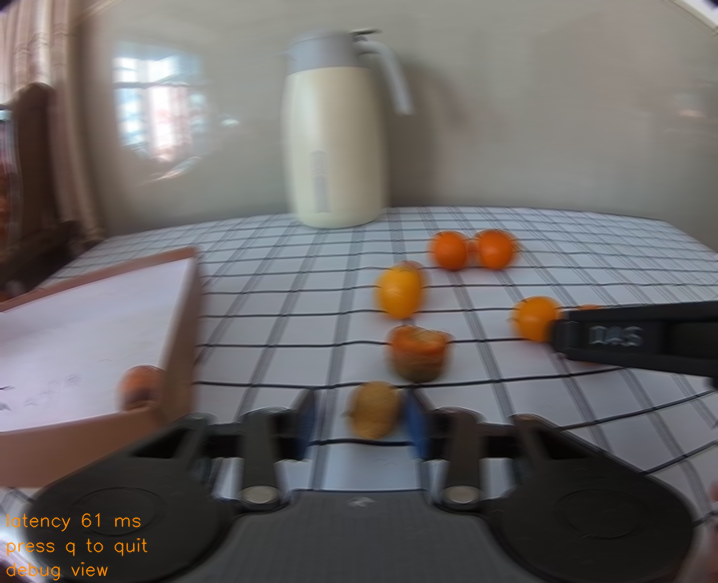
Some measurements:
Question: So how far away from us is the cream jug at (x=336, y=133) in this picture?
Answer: 40 centimetres

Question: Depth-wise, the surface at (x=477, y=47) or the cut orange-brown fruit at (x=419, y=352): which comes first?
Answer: the cut orange-brown fruit at (x=419, y=352)

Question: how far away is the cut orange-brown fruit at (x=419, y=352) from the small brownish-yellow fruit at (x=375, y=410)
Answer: 5 centimetres

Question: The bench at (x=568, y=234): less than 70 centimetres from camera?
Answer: yes

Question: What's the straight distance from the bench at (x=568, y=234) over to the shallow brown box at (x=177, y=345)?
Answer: 47 centimetres

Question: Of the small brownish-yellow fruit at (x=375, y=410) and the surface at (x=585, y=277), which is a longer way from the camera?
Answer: the surface at (x=585, y=277)

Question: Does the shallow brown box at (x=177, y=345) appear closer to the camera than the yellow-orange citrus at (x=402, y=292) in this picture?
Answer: yes

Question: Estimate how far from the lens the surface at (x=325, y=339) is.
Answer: 23 centimetres

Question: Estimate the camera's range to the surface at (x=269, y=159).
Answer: 55 centimetres

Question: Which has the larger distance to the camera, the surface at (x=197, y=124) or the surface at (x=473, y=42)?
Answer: the surface at (x=197, y=124)

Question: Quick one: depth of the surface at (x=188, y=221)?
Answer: 61 centimetres

